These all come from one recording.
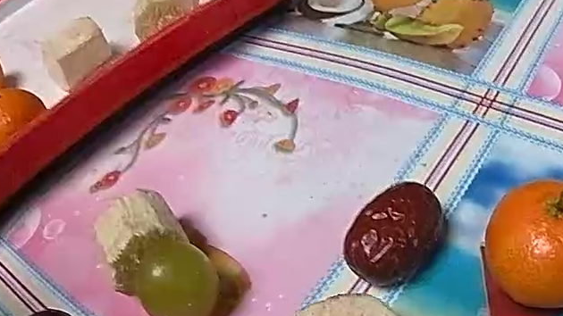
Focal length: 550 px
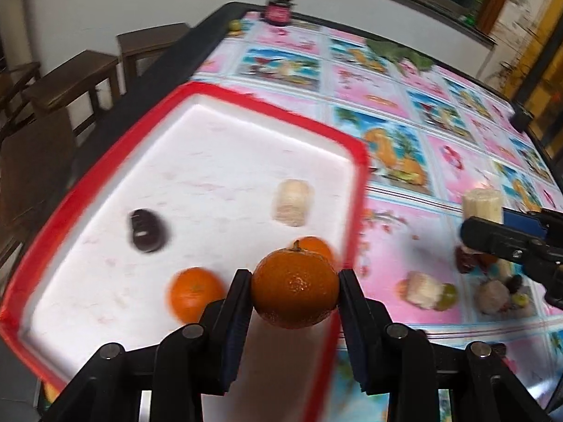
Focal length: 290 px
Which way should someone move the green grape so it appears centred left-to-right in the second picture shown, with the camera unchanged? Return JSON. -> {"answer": "left"}
